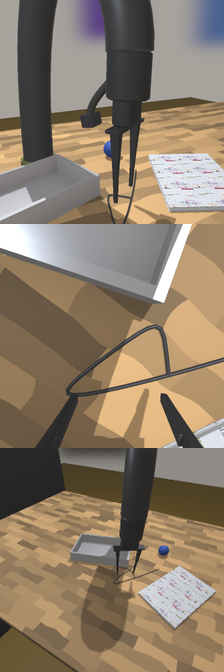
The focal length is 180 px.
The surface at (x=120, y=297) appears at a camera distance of one hundred forty-six millimetres.
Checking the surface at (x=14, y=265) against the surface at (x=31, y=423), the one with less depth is the surface at (x=14, y=265).
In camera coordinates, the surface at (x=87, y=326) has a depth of one hundred fifty-two millimetres.
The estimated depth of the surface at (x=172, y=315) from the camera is one hundred forty-five millimetres.
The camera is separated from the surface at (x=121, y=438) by one hundred sixty-seven millimetres.
